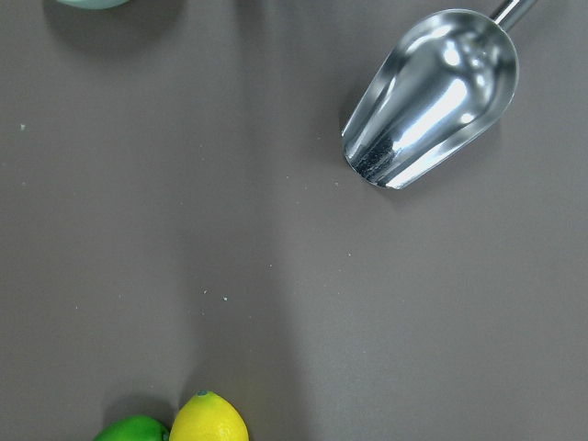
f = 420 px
camera depth of the spot at (303, 114): 37.6 centimeters.
the spot at (314, 271) distance from lens: 37.9 centimeters.
the spot at (269, 418) to the spot at (345, 197) straight line: 21.2 centimeters.
